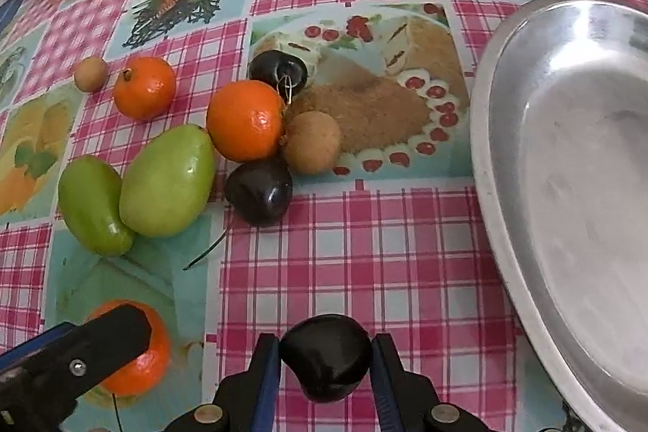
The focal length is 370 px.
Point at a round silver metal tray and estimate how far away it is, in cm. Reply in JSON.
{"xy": [636, 204], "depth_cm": 13.1}
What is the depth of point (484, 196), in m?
0.114
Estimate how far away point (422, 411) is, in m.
0.078
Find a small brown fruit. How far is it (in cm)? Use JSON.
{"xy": [311, 141], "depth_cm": 14.2}
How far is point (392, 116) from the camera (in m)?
0.163
